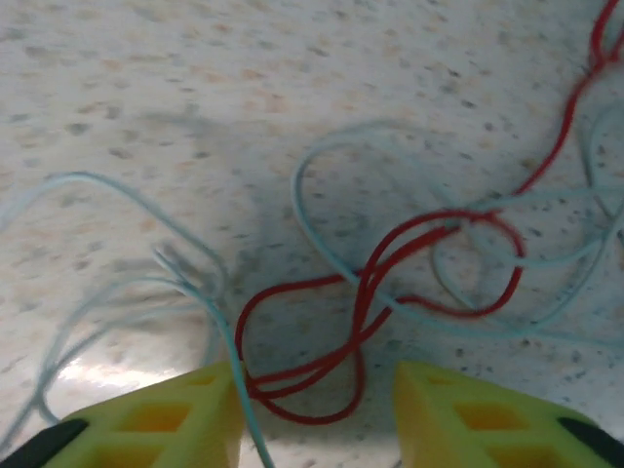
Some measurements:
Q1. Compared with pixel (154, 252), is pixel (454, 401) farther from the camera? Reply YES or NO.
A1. NO.

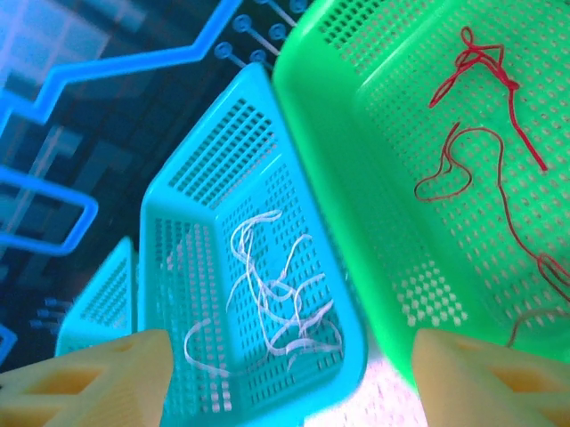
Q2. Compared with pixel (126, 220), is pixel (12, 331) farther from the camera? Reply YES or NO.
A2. YES.

